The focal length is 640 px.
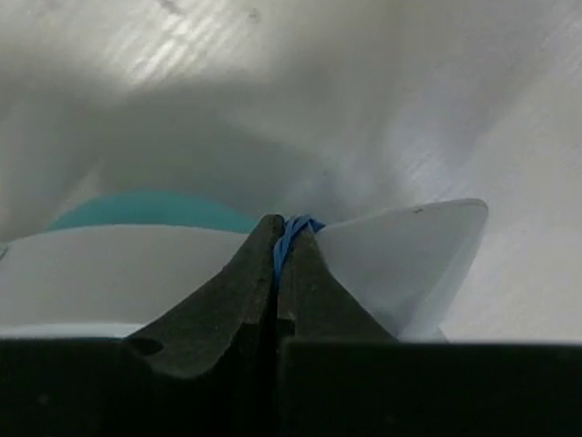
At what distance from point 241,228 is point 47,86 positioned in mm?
80

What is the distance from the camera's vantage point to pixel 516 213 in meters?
0.223

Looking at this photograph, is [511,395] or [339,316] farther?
[339,316]

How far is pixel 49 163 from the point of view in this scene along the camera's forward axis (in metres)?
0.220

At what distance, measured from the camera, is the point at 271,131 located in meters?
0.210

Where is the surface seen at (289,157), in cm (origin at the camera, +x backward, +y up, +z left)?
(-21.5, 2.1, 0.1)

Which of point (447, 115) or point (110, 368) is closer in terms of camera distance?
point (110, 368)

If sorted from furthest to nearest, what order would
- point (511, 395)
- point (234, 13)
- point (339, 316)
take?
point (234, 13), point (339, 316), point (511, 395)

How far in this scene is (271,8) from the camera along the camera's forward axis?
0.188 m

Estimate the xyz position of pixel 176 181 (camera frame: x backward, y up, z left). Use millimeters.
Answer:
(-221, 13, 40)

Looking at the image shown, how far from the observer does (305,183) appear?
0.220 meters

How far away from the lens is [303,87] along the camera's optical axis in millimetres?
201

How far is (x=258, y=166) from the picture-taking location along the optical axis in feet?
0.712

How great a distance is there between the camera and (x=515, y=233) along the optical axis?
0.227 metres

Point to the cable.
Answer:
[292, 233]

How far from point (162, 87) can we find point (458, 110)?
97mm

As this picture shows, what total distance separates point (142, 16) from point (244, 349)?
0.143 metres

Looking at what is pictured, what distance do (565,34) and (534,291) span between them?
99 millimetres
